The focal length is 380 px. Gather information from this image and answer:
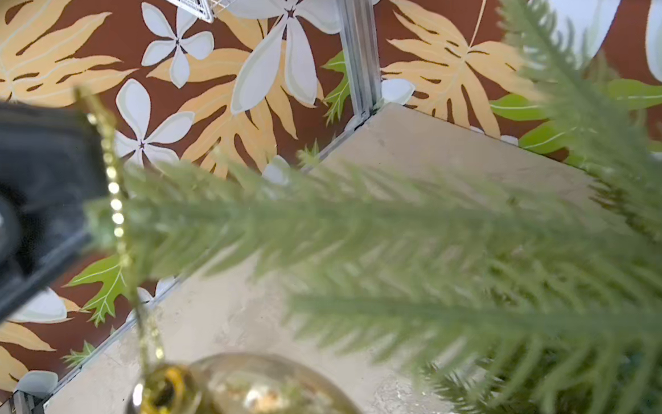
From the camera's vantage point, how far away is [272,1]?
21.24 inches

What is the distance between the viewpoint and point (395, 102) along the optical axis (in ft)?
2.29

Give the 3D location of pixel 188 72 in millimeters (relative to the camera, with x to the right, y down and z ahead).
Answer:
(-187, -163, 488)

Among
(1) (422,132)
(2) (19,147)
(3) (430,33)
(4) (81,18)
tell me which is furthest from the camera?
(1) (422,132)

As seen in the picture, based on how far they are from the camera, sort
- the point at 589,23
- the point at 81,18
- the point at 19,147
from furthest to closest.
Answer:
1. the point at 589,23
2. the point at 81,18
3. the point at 19,147

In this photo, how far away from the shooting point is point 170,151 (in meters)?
0.51

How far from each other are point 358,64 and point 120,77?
38.3 cm

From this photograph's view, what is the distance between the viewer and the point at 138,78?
0.44 metres

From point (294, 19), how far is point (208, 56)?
0.476ft

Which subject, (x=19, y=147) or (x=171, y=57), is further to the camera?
(x=171, y=57)

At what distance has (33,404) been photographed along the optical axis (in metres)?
0.48

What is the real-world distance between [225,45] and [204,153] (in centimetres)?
13.8

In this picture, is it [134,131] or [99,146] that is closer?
[99,146]

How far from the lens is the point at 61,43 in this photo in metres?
0.37

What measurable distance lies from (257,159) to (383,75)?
0.25 m

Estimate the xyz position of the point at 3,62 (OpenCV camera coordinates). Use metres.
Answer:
(-0.327, -0.138, 0.335)

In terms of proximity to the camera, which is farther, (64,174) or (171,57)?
(171,57)

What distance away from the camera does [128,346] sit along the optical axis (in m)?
0.48

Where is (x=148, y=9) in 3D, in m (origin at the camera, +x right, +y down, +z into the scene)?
(-0.209, -0.210, 0.423)

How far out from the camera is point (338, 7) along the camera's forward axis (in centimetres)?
62.6

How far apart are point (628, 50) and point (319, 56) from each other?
0.36 metres

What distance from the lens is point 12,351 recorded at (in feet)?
1.45

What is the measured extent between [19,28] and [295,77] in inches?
14.75
